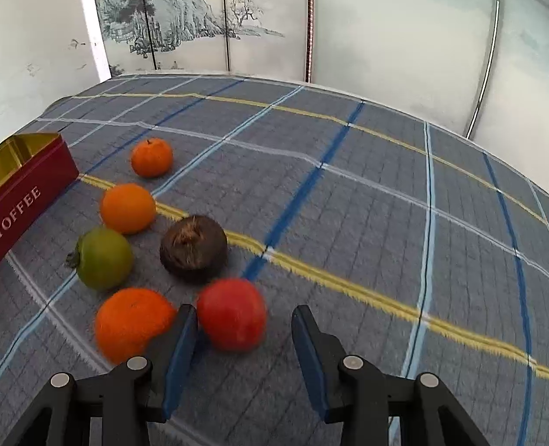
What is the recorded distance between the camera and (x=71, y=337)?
0.109m

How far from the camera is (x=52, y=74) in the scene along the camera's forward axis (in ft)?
3.387

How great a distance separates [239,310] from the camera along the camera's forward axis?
0.105m

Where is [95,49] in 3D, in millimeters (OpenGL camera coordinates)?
(-1127, 1203, -1200)

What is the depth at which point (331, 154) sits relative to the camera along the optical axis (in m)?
0.246

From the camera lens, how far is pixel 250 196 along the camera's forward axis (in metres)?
0.196

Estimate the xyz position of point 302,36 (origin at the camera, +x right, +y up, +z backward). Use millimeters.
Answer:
(101, 555, -653)

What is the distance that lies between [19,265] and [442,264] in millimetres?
320

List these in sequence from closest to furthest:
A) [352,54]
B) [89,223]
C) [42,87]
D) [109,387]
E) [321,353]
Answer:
[109,387], [321,353], [89,223], [352,54], [42,87]

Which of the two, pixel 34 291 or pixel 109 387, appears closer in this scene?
pixel 109 387

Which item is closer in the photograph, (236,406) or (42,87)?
(236,406)

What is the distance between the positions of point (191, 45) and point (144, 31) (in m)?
0.348

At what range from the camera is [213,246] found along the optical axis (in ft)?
0.452

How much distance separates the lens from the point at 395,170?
0.772 feet

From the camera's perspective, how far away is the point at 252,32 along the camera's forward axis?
31.33 inches

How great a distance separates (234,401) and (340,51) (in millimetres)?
789

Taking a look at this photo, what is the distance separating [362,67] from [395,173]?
1.838 feet
